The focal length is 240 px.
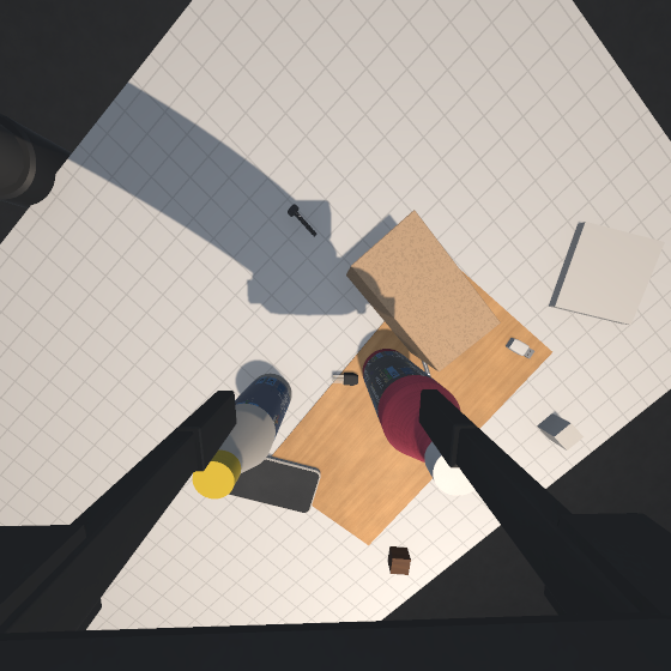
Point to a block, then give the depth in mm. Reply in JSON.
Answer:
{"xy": [560, 431], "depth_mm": 315}

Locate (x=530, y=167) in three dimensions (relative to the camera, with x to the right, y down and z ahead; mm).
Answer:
(237, -205, 293)

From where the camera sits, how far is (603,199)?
299 millimetres

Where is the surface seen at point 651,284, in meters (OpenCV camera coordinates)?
(0.413, -0.067, 0.315)

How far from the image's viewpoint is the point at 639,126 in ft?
0.944

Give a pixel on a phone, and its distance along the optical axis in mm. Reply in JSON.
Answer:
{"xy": [279, 484], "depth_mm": 341}

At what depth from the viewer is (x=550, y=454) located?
1.147 ft

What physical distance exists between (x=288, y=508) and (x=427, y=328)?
1.053ft

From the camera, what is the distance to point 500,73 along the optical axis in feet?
0.914

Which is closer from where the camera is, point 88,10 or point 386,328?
point 386,328

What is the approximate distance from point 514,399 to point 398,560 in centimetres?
28.7

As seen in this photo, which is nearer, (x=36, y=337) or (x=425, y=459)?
(x=425, y=459)

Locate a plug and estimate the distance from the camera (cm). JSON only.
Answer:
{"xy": [345, 379], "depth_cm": 31.4}

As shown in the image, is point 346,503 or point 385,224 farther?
point 346,503

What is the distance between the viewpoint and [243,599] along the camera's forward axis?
0.382 metres

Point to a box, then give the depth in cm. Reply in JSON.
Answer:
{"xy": [422, 294], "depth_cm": 22.5}

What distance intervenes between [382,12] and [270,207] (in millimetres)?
244

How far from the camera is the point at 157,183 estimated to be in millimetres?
292

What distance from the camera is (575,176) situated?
29.5 centimetres

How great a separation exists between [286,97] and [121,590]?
735 millimetres

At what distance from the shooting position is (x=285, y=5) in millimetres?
267

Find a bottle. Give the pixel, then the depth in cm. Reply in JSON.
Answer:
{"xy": [403, 413], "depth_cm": 17.7}

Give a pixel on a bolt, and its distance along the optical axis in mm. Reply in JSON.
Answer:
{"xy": [300, 218], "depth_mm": 290}
